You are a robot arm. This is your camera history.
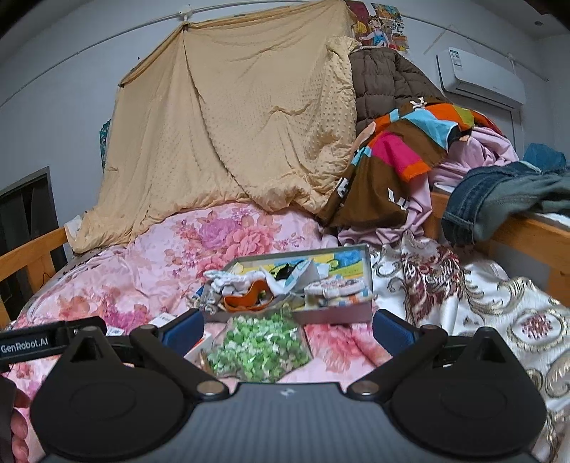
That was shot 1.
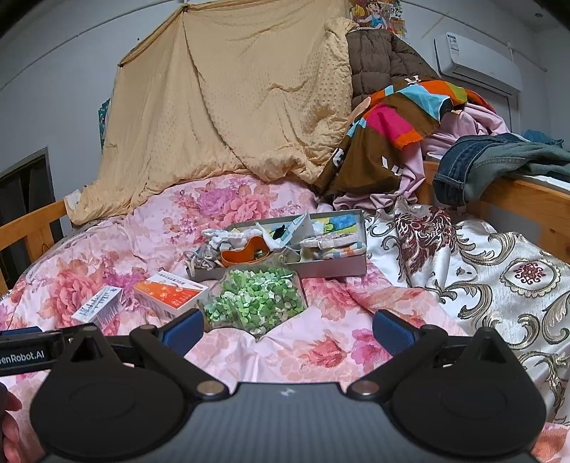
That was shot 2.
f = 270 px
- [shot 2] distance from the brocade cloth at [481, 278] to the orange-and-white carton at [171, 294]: 0.45 m
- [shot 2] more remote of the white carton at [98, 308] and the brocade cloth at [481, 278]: The white carton
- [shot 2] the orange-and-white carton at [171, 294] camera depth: 0.39 m
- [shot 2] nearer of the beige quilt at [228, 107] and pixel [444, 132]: Pixel [444, 132]
